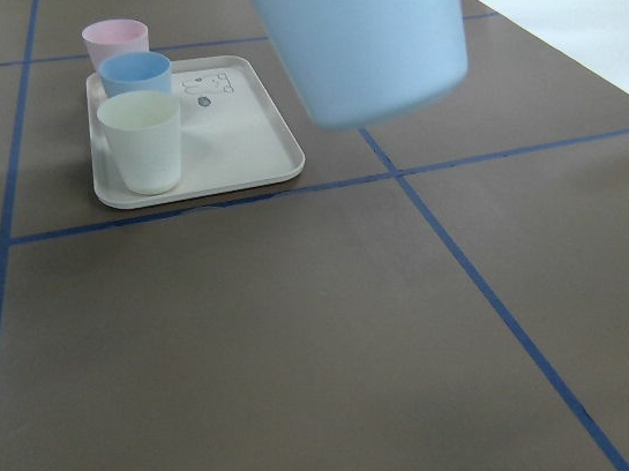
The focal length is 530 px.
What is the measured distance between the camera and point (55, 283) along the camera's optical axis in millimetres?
453

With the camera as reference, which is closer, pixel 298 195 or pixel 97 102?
pixel 298 195

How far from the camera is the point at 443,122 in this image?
2.216 ft

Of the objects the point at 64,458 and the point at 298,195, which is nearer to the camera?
the point at 64,458

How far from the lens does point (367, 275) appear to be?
18.59 inches

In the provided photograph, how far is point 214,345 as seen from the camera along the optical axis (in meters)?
0.411

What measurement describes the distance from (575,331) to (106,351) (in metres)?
0.369

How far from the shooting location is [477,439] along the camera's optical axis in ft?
1.184

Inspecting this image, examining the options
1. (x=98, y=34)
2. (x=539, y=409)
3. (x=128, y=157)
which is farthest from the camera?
(x=98, y=34)

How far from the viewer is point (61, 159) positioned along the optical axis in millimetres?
589

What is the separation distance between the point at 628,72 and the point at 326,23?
108.1 centimetres

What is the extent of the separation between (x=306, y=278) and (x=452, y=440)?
0.177 meters

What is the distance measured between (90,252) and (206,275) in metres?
0.112

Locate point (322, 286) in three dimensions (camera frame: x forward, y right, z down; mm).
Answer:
(460, 7, 44)

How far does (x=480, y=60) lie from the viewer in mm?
819

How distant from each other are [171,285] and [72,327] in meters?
0.083

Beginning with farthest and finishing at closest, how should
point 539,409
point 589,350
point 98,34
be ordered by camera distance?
point 98,34 > point 589,350 > point 539,409

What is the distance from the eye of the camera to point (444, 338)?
1.388 feet

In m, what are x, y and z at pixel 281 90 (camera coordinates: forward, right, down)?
(0.726, -0.046, -0.197)

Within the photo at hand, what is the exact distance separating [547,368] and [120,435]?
31.2cm

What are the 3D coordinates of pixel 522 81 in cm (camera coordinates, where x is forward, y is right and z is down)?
(76.9, 29.8, -22.2)

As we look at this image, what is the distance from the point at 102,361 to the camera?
0.397 m

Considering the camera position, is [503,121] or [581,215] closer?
[581,215]
